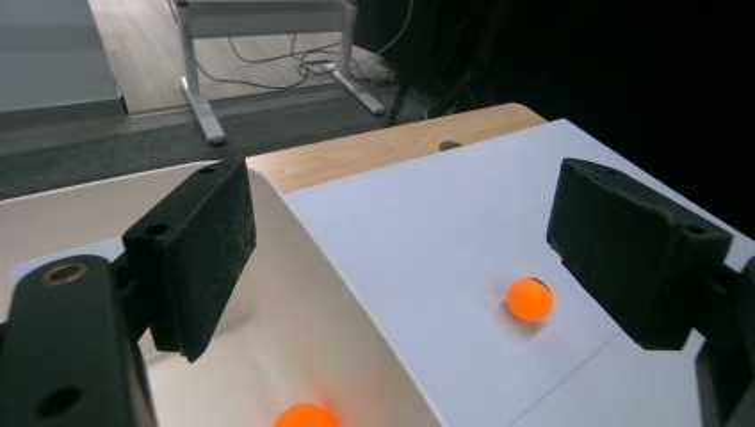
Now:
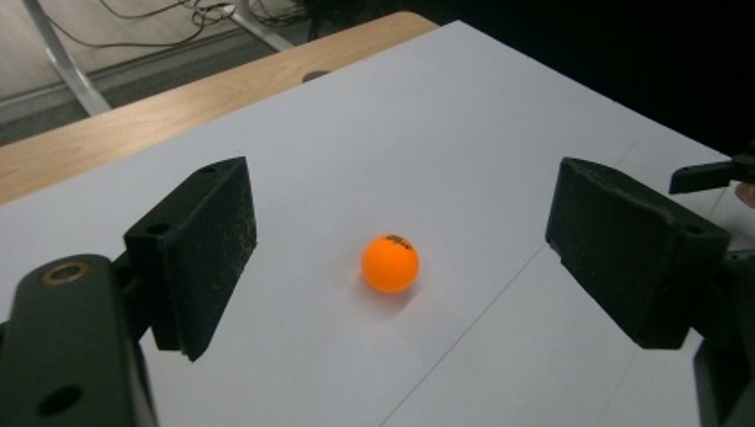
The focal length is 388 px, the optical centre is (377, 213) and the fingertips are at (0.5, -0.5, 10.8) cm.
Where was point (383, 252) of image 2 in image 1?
[528, 289]
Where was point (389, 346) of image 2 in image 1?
[526, 359]
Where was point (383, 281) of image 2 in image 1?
[528, 310]
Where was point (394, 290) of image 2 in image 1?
[533, 319]
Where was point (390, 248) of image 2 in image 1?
[534, 286]
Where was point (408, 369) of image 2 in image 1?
[542, 379]
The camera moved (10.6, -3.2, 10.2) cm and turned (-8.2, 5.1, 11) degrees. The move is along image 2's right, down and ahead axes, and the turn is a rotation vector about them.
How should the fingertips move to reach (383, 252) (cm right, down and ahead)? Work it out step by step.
Same point in image 1: (528, 289)
Lens distortion: small
Without the rotation = (528, 289) rotated by (8.2, -5.1, -11) degrees = (494, 206)
Shift in x = 494 - 383 = 111 px
Pixels from centre = 494 - 377 = 117 px
Depth = (focal length * move right - pixels from centre * move ahead) / shift = (388 * 10.6 - 117 * 10.2) / 111 = (4112.8 - 1193.4) / 111 = 2919.4 / 111 = 26.3 cm
Right of the camera = (x - centre x) * depth / focal length = (383 - 377) * 26.3 / 388 = 0.4 cm
Down from the camera = (y - centre y) * depth / focal length = (252 - 213) * 26.3 / 388 = 2.6 cm
Offset = (right, down, depth) - fingertips = (0.4, 2.6, 26.3) - (0.5, -0.5, 10.8) = (-0.1, 3.1, 15.5) cm
If I closed now, would that point be between the fingertips? no
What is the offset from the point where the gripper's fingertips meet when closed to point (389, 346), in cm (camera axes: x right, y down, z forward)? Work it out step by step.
Same point in image 1: (526, 359)
Lens distortion: small
Without the rotation = (526, 359) rotated by (8.2, -5.1, -11) degrees = (501, 270)
Shift in x = 501 - 389 = 112 px
Pixels from centre = 501 - 377 = 124 px
Depth = (focal length * move right - pixels from centre * move ahead) / shift = (388 * 10.6 - 124 * 10.2) / 112 = (4112.8 - 1264.8) / 112 = 2848 / 112 = 25.4 cm
Right of the camera = (x - centre x) * depth / focal length = (389 - 377) * 25.4 / 388 = 0.8 cm
Down from the camera = (y - centre y) * depth / focal length = (346 - 213) * 25.4 / 388 = 8.7 cm
Offset = (right, down, depth) - fingertips = (0.8, 8.7, 25.4) - (0.5, -0.5, 10.8) = (0.3, 9.2, 14.6) cm
If I closed now, would that point be between the fingertips? no
